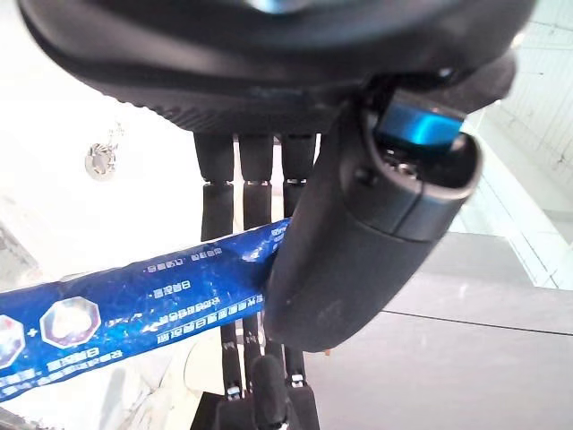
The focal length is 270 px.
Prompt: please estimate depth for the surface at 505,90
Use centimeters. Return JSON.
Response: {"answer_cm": 4.8}

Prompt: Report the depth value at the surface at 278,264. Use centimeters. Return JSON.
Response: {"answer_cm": 8.0}

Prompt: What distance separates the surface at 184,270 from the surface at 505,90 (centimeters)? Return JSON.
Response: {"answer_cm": 10.0}

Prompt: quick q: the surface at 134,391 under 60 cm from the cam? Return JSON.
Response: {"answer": true}

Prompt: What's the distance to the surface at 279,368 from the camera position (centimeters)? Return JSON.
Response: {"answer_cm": 11.3}

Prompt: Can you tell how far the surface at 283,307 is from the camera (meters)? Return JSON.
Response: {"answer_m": 0.081}

